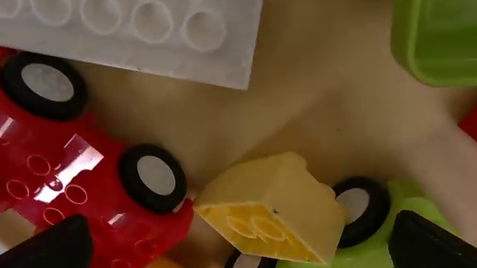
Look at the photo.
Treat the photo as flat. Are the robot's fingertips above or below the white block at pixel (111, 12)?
In the photo, the robot's fingertips are below the white block at pixel (111, 12).
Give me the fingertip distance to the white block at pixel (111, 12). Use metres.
The white block at pixel (111, 12) is located 0.079 metres from the end effector's fingertips.
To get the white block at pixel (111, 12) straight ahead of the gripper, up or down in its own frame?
To aim directly at the white block at pixel (111, 12), the end effector must shift, in its own frame, up.
